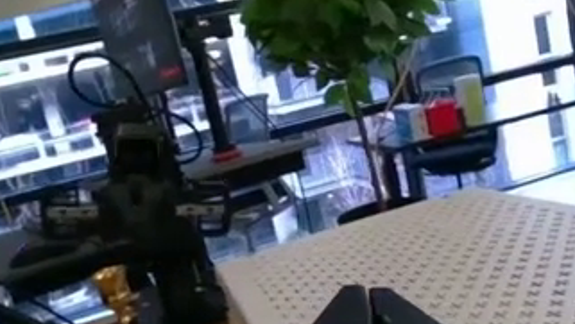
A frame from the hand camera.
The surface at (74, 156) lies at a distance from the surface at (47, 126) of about 0.24 m.
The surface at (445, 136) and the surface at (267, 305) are 2.37 m apart.
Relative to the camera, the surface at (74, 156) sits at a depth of 3.71 m.
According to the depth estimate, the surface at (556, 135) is 4.27 m from the camera.
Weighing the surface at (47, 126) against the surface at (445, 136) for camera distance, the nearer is the surface at (445, 136).
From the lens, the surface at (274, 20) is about 0.63 m away.
